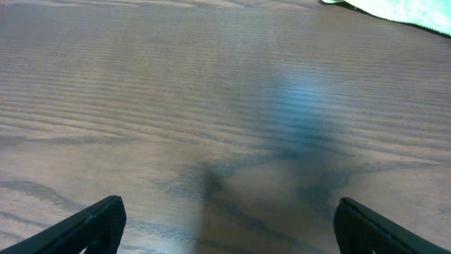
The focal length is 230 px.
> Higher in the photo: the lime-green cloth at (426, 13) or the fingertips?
The lime-green cloth at (426, 13) is higher in the photo.
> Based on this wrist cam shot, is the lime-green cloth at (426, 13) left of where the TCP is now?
no
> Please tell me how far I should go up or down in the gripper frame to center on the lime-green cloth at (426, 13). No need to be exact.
Go 7 cm up.
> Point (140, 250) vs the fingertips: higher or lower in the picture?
In the picture, point (140, 250) appears lower than the fingertips.
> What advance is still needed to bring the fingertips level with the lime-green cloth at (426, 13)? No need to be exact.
About 20 cm along the axis.
